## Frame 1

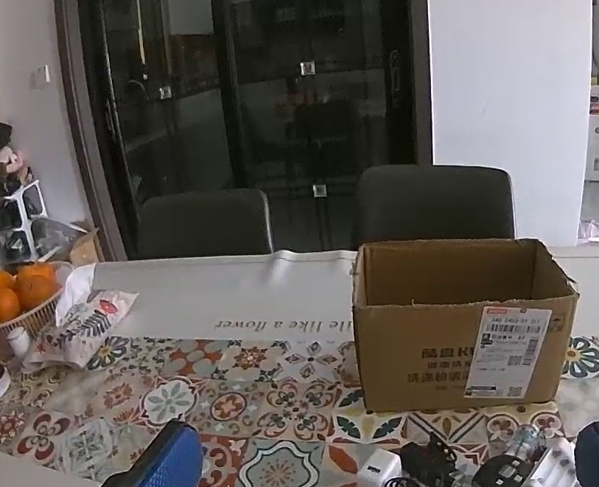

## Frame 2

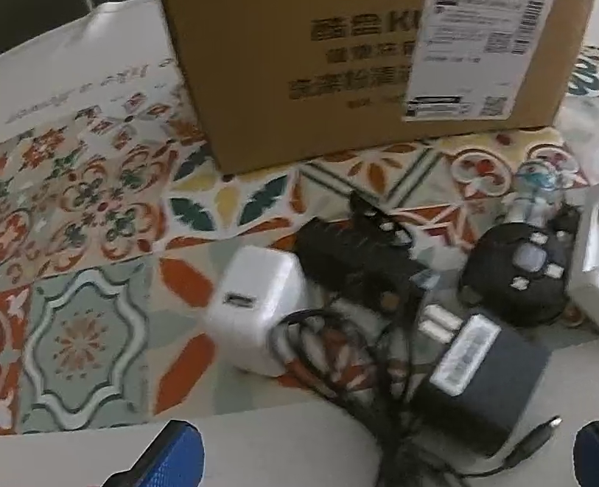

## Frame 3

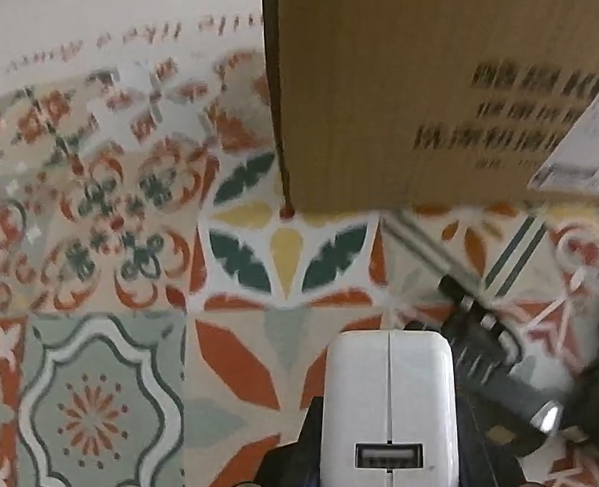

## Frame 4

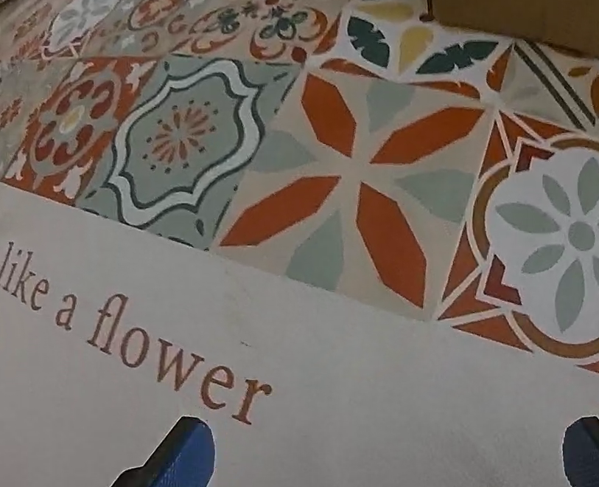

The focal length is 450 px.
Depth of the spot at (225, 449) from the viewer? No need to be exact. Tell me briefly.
The spot at (225, 449) sits about 0.15m away.
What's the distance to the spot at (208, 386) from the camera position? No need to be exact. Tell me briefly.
The spot at (208, 386) sits about 0.16m away.
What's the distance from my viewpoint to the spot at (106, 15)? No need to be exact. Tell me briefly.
About 0.30m from the camera.
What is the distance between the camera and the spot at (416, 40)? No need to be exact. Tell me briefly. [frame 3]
0.13m, roughly.
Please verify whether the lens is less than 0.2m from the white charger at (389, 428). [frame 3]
Yes
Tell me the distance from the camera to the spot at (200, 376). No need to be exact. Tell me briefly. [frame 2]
The spot at (200, 376) sits about 0.21m away.
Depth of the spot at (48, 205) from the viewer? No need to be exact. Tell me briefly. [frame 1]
It's 2.11m away.
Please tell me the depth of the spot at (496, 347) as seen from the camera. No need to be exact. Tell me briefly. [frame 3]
Its depth is about 0.16m.
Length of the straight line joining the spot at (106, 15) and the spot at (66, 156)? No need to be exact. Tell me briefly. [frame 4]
0.14m
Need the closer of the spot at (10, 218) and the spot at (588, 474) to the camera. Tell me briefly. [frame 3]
The spot at (588, 474).
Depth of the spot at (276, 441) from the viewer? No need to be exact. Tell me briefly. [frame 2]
That's 0.19m.
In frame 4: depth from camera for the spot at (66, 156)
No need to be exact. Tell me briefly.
It's about 0.24m away.
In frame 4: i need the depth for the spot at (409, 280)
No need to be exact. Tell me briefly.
I'd estimate 0.16m.
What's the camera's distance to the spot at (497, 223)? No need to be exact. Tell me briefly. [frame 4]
The depth is 0.16m.
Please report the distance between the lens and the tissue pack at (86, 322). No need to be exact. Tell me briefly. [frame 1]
That's 0.72m.
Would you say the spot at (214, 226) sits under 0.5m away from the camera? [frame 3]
Yes
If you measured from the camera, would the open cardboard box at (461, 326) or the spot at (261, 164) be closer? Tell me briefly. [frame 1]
The open cardboard box at (461, 326) is nearer.
